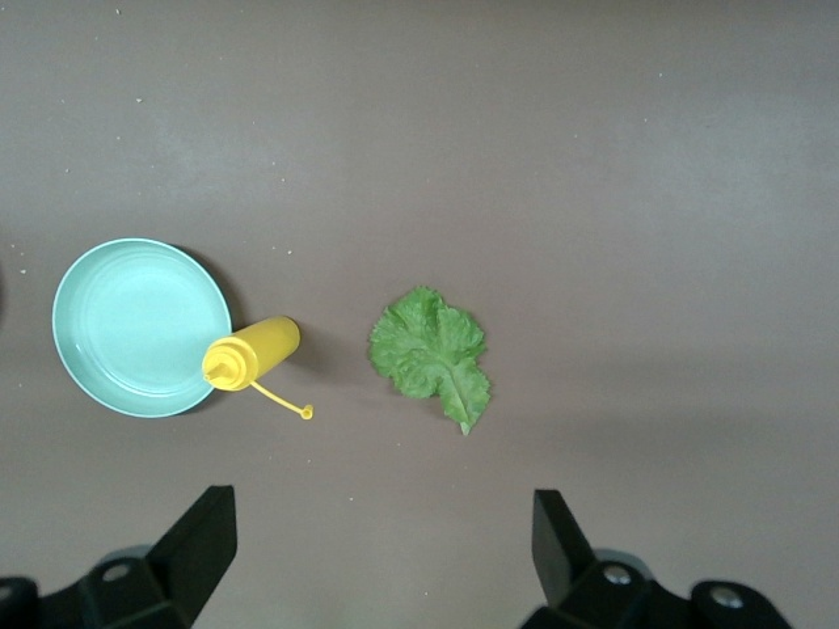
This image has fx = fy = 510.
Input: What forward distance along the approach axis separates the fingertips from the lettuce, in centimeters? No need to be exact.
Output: About 39 centimetres, forward only.
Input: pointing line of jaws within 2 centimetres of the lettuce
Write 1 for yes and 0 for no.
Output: 0
